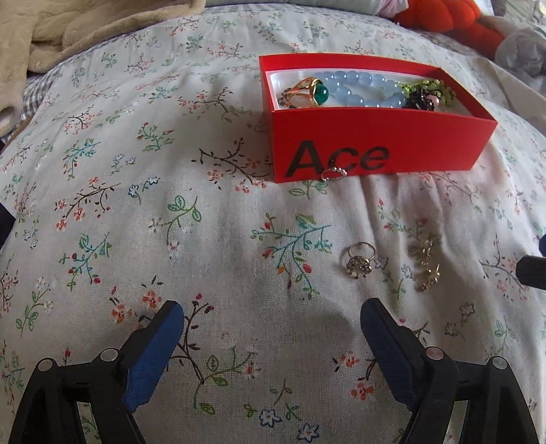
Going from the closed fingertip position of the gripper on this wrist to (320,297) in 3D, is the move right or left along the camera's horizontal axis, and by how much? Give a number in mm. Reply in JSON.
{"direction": "right", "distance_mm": 23}

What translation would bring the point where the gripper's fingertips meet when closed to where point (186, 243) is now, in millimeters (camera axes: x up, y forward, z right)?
(27, 7, -49)

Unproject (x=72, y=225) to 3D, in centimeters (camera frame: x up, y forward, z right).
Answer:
(0.4, 13.7, -14.3)

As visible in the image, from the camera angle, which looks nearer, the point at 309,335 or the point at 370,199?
the point at 309,335

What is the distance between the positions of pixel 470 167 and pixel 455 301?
129 mm

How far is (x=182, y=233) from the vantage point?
5.51 inches

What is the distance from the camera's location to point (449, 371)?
0.06 meters

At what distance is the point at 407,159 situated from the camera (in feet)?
0.52

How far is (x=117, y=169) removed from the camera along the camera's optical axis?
0.541ft

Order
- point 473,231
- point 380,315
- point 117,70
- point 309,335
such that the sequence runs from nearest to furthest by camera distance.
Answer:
point 380,315
point 309,335
point 473,231
point 117,70

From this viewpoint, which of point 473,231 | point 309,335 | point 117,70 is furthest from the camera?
point 117,70

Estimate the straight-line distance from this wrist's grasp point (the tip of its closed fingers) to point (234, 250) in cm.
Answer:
3.3

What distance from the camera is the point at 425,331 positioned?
0.358 ft

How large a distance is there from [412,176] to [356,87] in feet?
0.28

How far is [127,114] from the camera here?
0.21 metres

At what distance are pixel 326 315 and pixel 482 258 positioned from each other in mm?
116

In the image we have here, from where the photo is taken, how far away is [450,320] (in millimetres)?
110

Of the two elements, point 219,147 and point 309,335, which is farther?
point 219,147

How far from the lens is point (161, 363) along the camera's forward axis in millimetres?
81

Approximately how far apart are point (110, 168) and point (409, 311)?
0.751 feet

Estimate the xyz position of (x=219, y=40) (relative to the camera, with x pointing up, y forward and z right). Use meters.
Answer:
(0.317, 0.326, -0.091)

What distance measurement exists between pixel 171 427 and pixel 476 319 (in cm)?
16.7

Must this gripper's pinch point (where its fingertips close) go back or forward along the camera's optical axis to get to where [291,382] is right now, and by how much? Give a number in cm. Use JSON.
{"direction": "back", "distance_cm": 3.3}

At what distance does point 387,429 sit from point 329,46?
0.47 meters

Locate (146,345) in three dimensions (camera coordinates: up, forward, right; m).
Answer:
(-0.041, 0.074, -0.045)

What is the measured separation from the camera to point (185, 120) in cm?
19.8

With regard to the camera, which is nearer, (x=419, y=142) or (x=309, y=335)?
(x=309, y=335)
